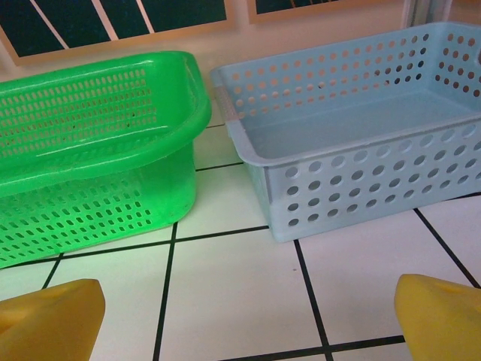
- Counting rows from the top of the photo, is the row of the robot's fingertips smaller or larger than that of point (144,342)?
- The row number is smaller for the robot's fingertips.
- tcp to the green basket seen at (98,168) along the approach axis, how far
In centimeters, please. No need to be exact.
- The forward offset of the green basket seen at (98,168) from the gripper's fingertips along the approach axis is 9 centimeters.
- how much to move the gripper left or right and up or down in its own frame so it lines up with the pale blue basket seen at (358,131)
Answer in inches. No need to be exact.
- In gripper coordinates, pointing the fingers straight at the pale blue basket seen at (358,131) calls for a shift of 5 inches to the right and 1 inch down.
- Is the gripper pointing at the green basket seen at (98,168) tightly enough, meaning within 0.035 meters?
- no
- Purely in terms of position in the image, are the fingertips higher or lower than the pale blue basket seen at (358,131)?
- The fingertips are lower in the image.
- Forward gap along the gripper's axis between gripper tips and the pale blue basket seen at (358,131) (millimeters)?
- For the fingertips to be even with the pale blue basket seen at (358,131), the arm must advance 254 millimeters.
